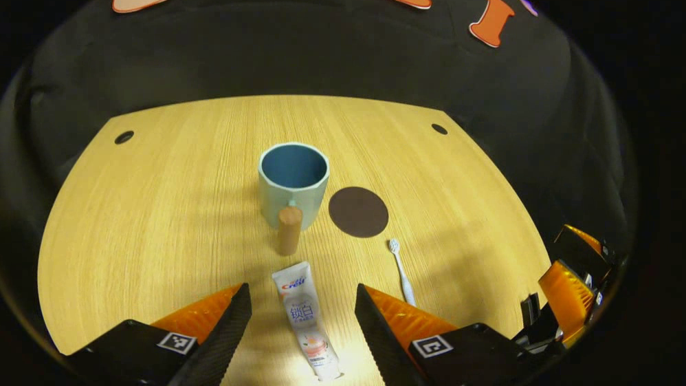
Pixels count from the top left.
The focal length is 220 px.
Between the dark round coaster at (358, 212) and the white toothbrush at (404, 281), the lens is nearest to the white toothbrush.
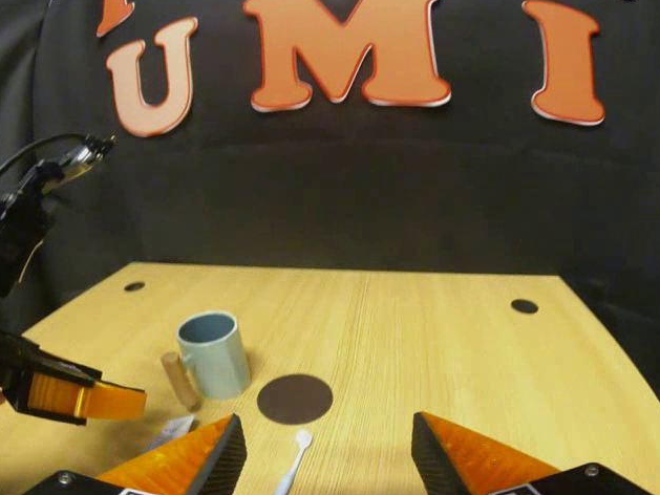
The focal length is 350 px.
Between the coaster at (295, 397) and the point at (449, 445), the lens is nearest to the point at (449, 445).
